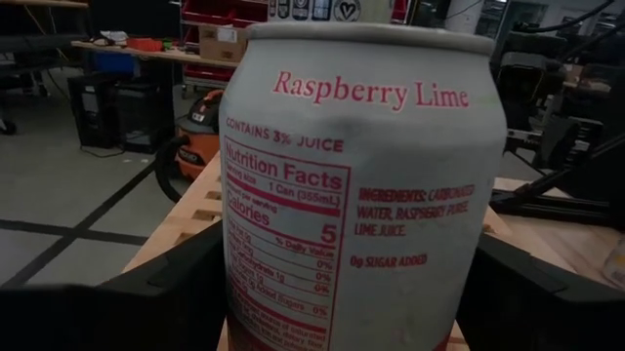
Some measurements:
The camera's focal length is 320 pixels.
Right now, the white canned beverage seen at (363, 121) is 6.2 cm from the gripper tips.
